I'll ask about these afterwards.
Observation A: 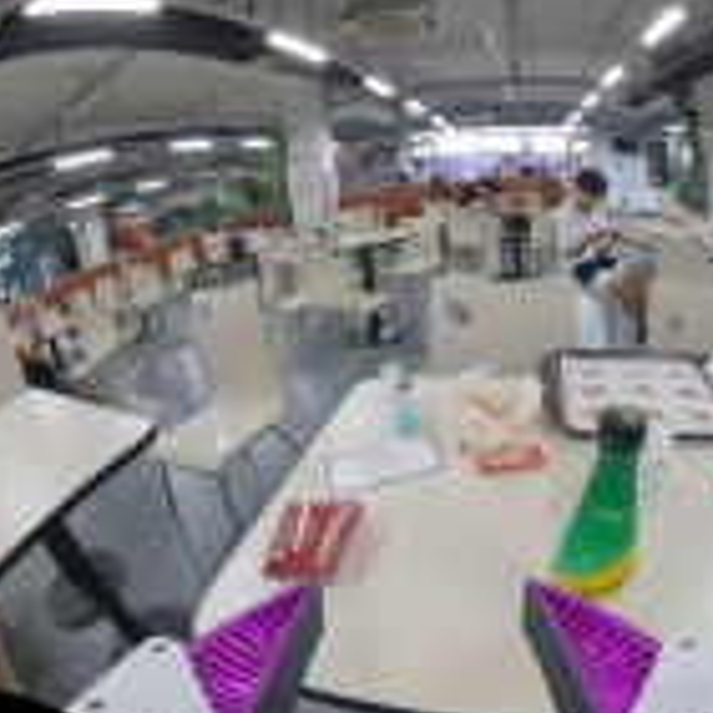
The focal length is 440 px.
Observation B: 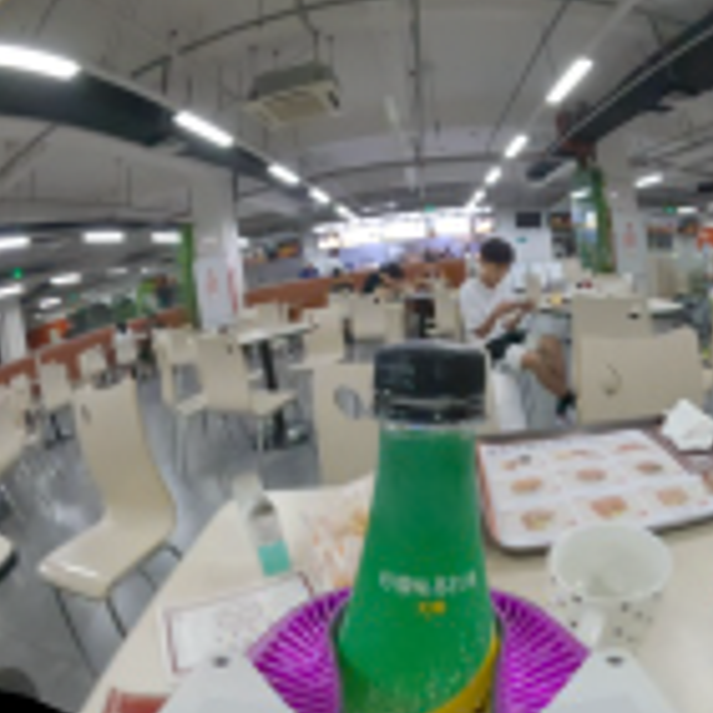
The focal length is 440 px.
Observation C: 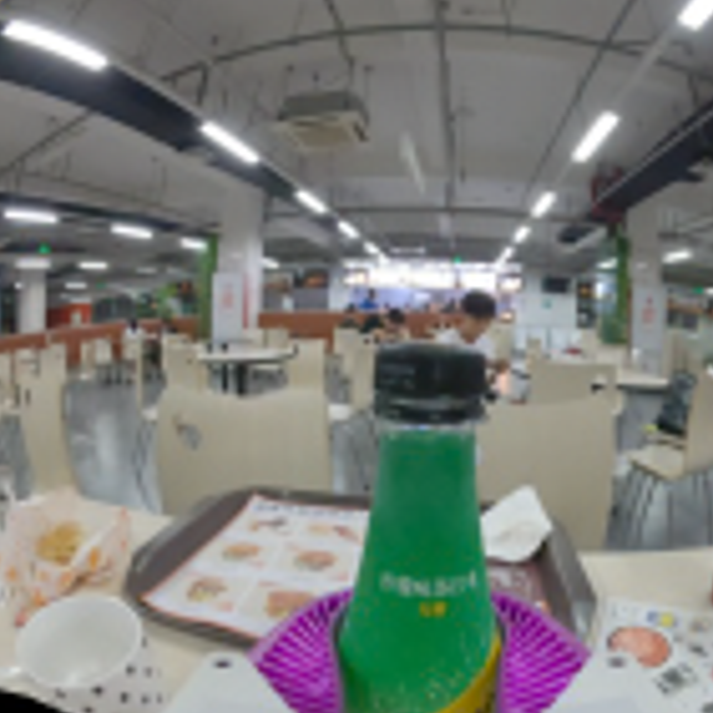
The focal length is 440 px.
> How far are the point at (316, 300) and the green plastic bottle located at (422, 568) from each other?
7547 mm
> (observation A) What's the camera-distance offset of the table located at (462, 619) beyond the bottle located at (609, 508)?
84 mm
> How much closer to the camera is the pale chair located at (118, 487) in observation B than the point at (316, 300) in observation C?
6359 mm
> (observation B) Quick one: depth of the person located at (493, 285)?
2427 mm
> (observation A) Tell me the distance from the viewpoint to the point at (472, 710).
239 mm
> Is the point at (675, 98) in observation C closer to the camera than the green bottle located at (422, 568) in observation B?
no
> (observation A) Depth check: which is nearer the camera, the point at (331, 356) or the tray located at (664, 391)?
the tray located at (664, 391)
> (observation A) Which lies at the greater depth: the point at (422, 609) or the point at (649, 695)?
the point at (422, 609)
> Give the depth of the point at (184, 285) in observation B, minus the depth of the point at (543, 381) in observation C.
5428 mm
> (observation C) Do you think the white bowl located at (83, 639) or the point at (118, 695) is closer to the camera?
the point at (118, 695)
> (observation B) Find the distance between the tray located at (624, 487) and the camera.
437 mm
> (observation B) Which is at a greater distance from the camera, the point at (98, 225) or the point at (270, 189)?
the point at (270, 189)
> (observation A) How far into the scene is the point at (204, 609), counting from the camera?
378 mm
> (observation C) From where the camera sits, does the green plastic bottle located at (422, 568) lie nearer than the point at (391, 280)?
yes
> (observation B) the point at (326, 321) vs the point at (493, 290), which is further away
the point at (326, 321)
